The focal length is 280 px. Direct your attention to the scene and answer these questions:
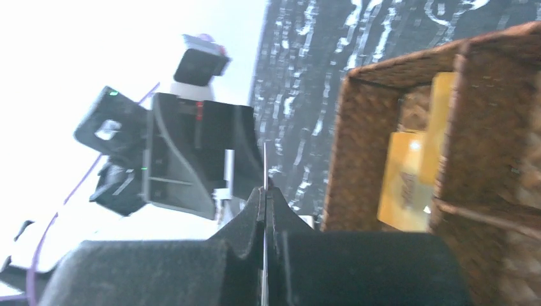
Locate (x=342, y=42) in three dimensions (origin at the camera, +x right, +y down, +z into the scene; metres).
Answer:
(0.101, -0.161, 0.390)

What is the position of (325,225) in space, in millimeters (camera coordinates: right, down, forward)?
(51, 66, 262)

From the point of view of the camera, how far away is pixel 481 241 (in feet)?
0.59

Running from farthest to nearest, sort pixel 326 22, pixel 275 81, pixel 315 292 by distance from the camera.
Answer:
pixel 275 81, pixel 326 22, pixel 315 292

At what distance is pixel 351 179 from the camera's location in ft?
0.88

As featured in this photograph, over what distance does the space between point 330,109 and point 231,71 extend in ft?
1.50

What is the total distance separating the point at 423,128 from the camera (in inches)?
10.18

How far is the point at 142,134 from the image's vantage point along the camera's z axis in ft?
1.01

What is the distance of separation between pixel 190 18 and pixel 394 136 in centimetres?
64.0

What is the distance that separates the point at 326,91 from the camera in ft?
1.37

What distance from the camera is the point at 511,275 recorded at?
18.6 centimetres

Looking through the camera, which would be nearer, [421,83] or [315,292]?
[315,292]

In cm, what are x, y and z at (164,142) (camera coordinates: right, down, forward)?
(-9.5, -1.2, 24.6)

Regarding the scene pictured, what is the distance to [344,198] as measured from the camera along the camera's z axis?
0.873 ft

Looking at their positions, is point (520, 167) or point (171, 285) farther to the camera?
point (520, 167)

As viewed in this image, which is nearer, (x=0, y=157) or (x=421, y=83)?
(x=421, y=83)

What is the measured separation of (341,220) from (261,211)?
176 millimetres

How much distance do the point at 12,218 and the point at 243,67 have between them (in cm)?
73.4

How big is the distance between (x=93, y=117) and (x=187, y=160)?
5.25 inches

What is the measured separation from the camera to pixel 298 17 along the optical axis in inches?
20.76

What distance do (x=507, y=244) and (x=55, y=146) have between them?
88.0 cm

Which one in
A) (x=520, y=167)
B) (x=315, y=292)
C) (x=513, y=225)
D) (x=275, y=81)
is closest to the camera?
(x=315, y=292)

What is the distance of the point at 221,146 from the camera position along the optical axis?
0.971 ft
